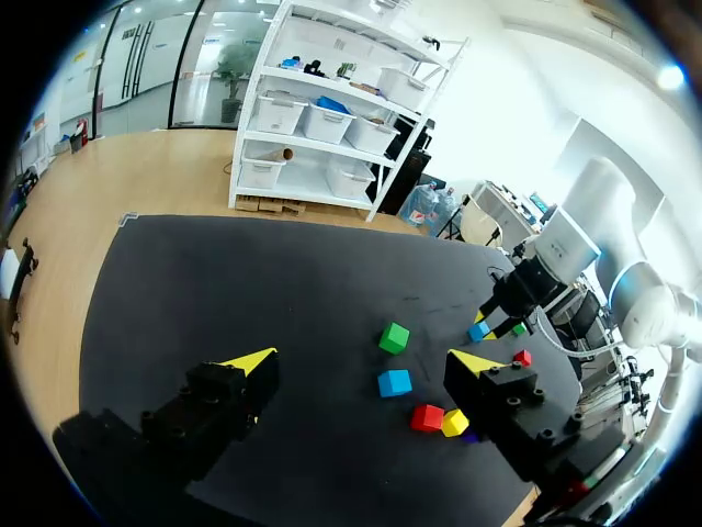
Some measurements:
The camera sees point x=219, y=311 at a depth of 10 inches.
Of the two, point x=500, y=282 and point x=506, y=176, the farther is point x=506, y=176.
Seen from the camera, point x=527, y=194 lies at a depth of 106 inches.
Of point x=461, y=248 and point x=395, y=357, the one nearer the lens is point x=395, y=357.
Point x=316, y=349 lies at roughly 11 inches from the camera.
